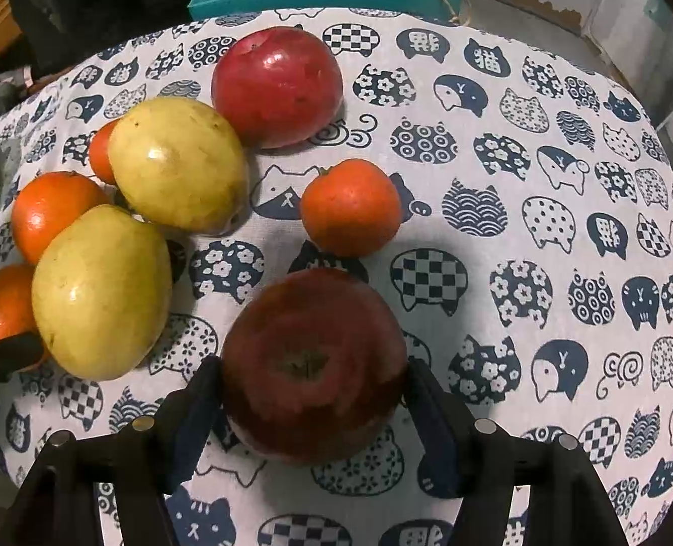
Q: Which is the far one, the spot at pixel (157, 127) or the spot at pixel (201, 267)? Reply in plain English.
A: Of the spot at pixel (157, 127) and the spot at pixel (201, 267), the more remote from the camera is the spot at pixel (201, 267).
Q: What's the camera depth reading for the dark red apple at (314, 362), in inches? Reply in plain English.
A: The dark red apple at (314, 362) lies at roughly 3.4 inches from the camera.
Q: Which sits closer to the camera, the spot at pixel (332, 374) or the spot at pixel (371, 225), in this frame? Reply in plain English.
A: In the comparison between the spot at pixel (332, 374) and the spot at pixel (371, 225), the closer to the camera is the spot at pixel (332, 374).
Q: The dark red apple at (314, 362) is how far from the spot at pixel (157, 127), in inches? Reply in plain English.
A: The spot at pixel (157, 127) and the dark red apple at (314, 362) are 4.5 inches apart.
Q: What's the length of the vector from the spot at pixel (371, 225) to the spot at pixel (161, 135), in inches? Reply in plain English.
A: The estimated distance from the spot at pixel (161, 135) to the spot at pixel (371, 225) is 3.8 inches.
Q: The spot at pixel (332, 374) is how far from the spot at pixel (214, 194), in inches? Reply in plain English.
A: The actual distance between the spot at pixel (214, 194) and the spot at pixel (332, 374) is close to 3.6 inches.
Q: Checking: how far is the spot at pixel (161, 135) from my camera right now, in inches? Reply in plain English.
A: In camera coordinates, the spot at pixel (161, 135) has a depth of 4.1 inches.
